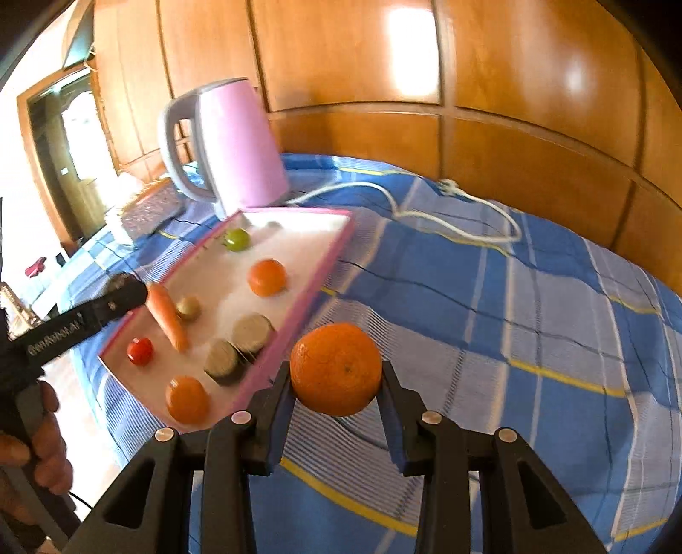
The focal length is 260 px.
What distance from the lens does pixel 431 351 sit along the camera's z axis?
0.663 ft

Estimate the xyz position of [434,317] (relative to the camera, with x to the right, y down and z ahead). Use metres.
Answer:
(0.089, 0.018, 0.226)

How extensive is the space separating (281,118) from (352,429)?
0.580m

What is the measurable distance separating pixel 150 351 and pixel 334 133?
47.5cm

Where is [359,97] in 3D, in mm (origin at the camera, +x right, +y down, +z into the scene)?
(44, -358, 369)

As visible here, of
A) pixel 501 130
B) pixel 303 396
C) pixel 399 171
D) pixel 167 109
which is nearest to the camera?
pixel 303 396

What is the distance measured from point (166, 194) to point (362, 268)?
0.480 meters

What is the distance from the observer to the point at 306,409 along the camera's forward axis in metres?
0.174

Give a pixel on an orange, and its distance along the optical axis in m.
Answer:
[335,369], 0.094 m

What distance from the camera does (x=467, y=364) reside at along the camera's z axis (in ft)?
0.620

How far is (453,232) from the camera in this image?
0.300m

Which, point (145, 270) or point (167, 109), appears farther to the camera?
point (145, 270)

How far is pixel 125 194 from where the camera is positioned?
0.398 m

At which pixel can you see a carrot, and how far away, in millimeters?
(167, 318), 219 millimeters

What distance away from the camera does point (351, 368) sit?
9.5 centimetres

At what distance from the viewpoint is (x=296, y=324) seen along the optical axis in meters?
0.219

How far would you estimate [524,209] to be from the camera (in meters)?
0.355

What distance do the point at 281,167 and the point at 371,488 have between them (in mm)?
438

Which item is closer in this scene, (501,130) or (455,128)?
(501,130)

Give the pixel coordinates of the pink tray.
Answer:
(298, 294)
